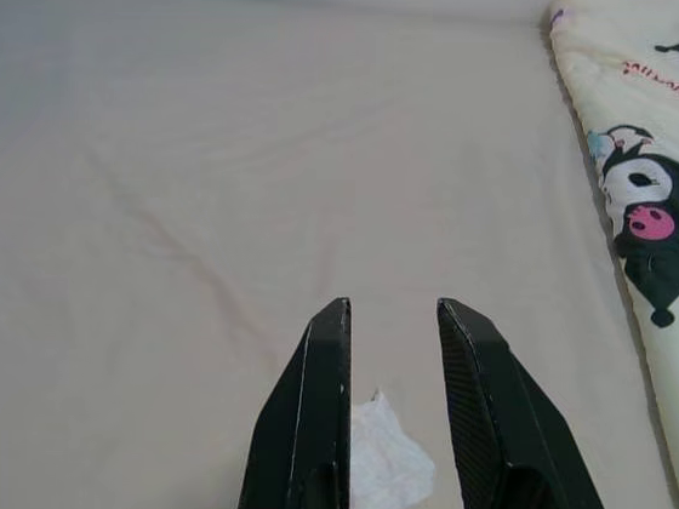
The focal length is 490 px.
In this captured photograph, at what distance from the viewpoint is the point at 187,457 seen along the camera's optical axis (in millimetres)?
359

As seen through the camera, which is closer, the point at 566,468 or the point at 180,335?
the point at 566,468

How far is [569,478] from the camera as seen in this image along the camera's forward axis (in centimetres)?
6.5

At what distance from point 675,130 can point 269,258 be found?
0.503 m

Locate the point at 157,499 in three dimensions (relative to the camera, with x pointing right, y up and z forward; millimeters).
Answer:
(-125, -168, 342)

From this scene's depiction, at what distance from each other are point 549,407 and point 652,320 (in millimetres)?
422

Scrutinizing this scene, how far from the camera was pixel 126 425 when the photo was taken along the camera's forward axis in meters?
0.371

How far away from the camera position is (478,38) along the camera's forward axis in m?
0.810

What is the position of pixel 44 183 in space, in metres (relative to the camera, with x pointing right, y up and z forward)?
(-0.309, 0.074, 0.525)

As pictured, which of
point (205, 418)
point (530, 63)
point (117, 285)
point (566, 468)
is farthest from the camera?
point (530, 63)

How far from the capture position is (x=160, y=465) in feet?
1.166

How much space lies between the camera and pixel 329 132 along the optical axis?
0.611 meters

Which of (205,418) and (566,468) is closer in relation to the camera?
(566,468)

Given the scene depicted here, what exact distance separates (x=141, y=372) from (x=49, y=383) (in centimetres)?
6.8

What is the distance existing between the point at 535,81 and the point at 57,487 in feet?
2.438

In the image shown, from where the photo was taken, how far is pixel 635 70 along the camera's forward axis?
0.666 m

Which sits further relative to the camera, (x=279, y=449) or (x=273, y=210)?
(x=273, y=210)

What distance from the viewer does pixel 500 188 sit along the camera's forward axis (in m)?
0.558

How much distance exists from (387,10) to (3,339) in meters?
0.764

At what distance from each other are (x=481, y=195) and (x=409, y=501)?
1.096ft

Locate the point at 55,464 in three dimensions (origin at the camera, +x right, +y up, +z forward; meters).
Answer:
(-0.200, -0.148, 0.353)

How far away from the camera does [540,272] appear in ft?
1.579

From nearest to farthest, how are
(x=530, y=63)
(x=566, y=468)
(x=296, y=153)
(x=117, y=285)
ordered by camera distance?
(x=566, y=468) < (x=117, y=285) < (x=296, y=153) < (x=530, y=63)
